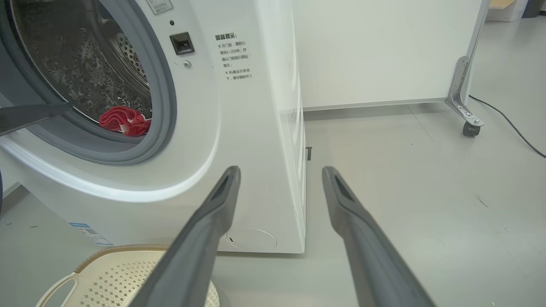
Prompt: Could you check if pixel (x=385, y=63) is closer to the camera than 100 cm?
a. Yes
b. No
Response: a

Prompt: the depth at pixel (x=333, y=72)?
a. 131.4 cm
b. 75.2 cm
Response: b

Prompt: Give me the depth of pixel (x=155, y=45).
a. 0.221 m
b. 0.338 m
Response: a

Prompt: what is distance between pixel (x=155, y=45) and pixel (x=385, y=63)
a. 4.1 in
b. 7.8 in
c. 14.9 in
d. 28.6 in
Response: d

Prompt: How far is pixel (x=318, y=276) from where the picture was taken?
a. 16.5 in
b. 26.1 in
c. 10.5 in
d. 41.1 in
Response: a

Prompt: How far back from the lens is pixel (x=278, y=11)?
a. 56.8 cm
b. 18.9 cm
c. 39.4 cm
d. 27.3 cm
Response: d

